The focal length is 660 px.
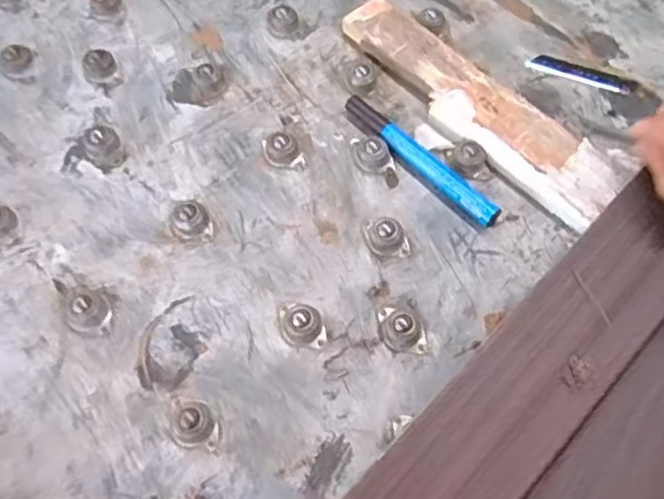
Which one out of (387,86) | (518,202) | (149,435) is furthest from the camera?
(387,86)

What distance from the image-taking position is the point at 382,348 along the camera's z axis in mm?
486

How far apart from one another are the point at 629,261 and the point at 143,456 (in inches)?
14.41

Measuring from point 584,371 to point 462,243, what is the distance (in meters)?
0.149

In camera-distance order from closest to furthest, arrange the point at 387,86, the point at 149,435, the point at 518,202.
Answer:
the point at 149,435 → the point at 518,202 → the point at 387,86

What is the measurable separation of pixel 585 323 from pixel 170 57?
1.428 ft

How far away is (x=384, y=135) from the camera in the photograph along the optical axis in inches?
21.78

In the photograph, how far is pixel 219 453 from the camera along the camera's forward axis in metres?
0.464

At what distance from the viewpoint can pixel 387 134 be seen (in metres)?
0.553

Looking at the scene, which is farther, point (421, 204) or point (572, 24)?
point (572, 24)

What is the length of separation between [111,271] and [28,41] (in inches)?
10.15

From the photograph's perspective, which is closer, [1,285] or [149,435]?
[149,435]

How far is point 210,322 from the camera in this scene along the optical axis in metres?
0.506

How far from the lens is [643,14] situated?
0.617 m

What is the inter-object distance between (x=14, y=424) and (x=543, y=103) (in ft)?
1.599

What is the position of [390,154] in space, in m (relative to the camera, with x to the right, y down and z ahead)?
(0.050, -0.080, 0.554)

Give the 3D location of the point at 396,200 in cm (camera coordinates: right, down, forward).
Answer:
(5.5, -4.0, 54.2)

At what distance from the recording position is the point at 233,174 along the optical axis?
1.844ft

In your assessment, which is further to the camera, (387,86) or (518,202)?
(387,86)

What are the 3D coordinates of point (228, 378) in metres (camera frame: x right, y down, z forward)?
(-0.073, 0.093, 0.486)

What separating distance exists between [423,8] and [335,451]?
42.1 cm

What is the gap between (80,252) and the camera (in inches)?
21.24

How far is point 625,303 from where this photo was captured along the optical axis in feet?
1.420
